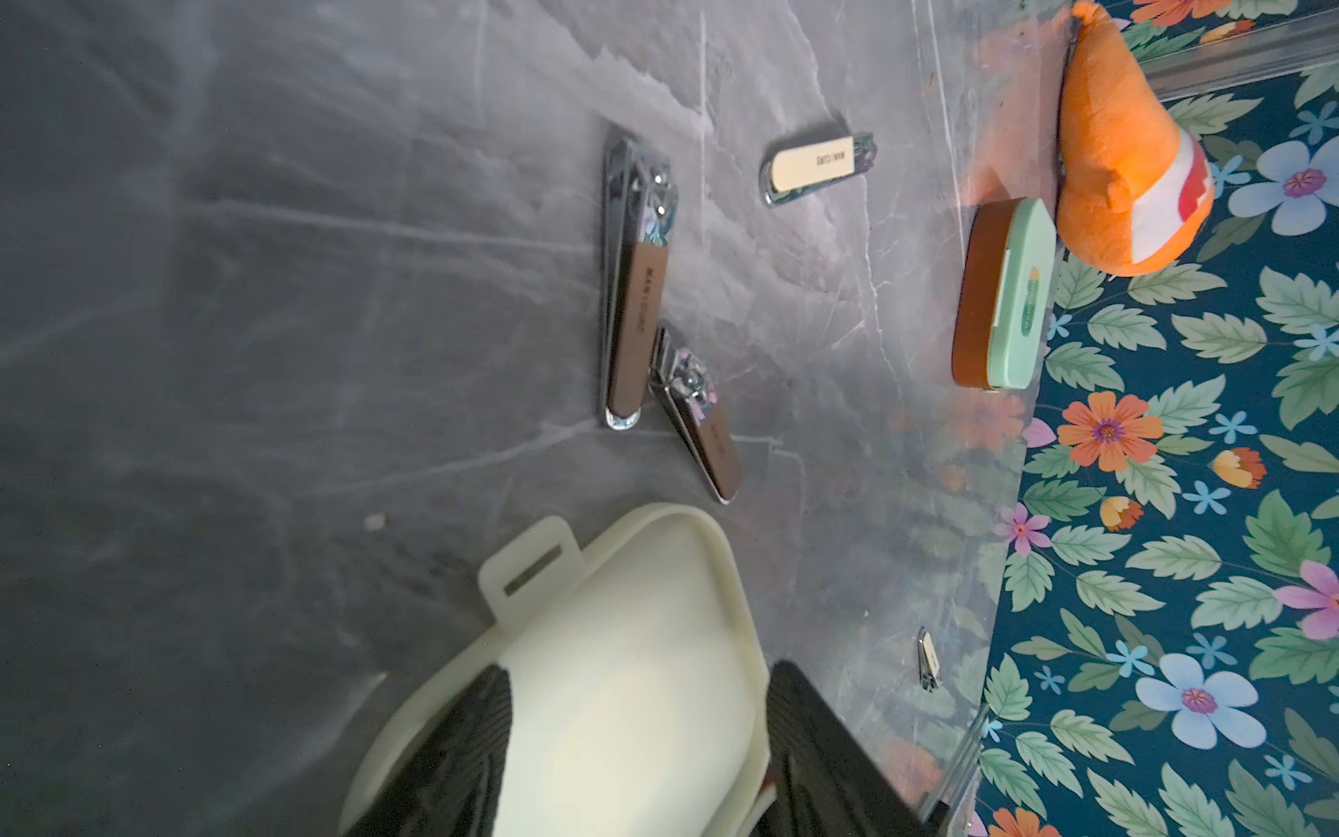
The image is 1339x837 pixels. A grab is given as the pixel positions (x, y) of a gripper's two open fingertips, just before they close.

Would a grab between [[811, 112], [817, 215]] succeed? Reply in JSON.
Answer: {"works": true}

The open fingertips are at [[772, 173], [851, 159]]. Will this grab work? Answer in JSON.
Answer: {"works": false, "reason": "slips"}

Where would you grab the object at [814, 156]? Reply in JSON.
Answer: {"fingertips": [[810, 114], [815, 214]]}

